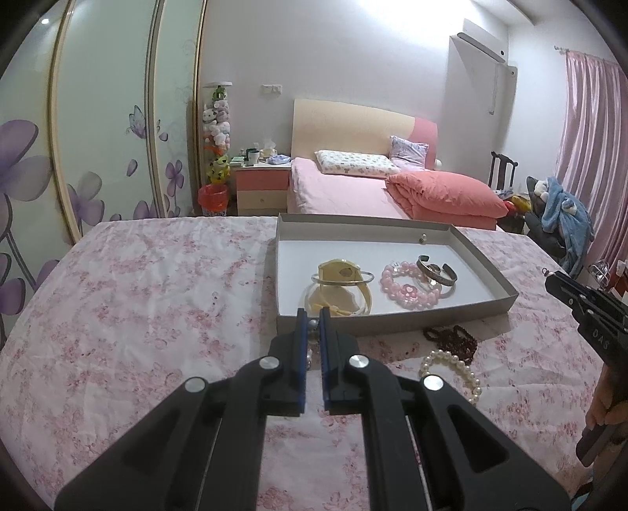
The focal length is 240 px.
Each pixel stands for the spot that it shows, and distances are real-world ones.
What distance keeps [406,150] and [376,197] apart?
0.952 metres

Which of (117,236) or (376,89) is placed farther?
(376,89)

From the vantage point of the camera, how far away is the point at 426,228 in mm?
413

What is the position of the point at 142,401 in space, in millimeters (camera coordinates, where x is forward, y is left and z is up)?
(139, 146, -123)

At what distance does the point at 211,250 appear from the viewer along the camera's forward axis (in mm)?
333

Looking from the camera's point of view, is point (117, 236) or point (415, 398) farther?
point (117, 236)

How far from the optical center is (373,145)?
2060 millimetres

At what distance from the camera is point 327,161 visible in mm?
1754

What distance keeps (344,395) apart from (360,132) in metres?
2.297

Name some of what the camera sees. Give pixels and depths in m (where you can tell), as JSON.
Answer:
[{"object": "small stud", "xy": [423, 237], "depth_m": 0.404}, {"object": "silver cuff", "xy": [438, 271]}, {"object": "white pearl bracelet", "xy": [451, 372]}, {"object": "pink bead bracelet", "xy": [410, 289]}, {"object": "thin dangling earring", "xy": [313, 325]}, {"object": "dark red bead bracelet", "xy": [451, 338]}]

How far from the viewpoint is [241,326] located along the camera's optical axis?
0.747 feet

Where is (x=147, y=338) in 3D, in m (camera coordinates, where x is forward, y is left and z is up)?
(0.193, 0.168, -0.083)

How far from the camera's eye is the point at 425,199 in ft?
3.759

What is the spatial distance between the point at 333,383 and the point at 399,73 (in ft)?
8.505

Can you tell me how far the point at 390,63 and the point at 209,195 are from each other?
206.8 centimetres

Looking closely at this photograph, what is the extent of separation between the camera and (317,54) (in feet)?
5.210

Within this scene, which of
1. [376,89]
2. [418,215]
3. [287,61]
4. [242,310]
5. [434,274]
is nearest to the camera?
[242,310]

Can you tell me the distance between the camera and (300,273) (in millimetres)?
306
